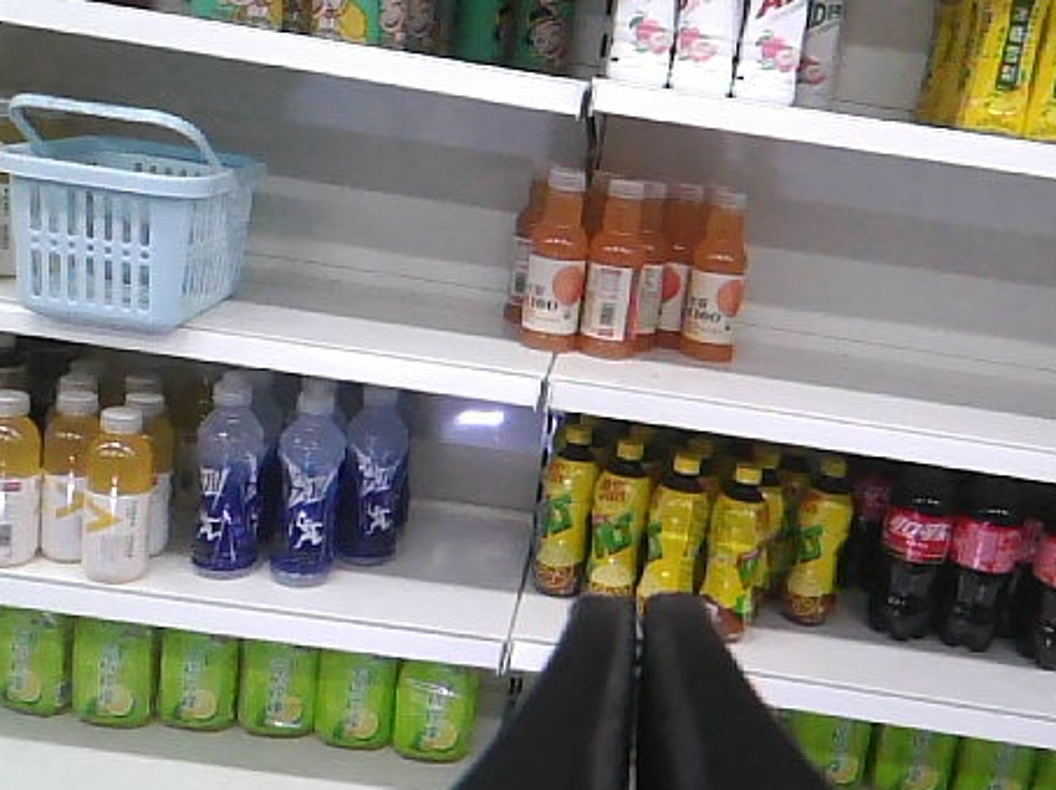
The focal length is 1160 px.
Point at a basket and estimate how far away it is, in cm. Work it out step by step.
Pixel: (127, 229)
Opposite edges: (10, 201), (246, 234)
Apparent size = √((246 − 10)² + (234 − 201)²) = 238 px
True size ≈ 23.5 cm
Depth = focal length × true size ÷ apparent size = 1160 × 23.5 ÷ 238 = 114.5 cm
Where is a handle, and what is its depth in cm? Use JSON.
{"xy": [87, 108], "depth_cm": 105.4}
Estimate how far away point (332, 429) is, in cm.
126.9
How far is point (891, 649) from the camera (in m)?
1.343
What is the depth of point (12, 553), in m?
1.225
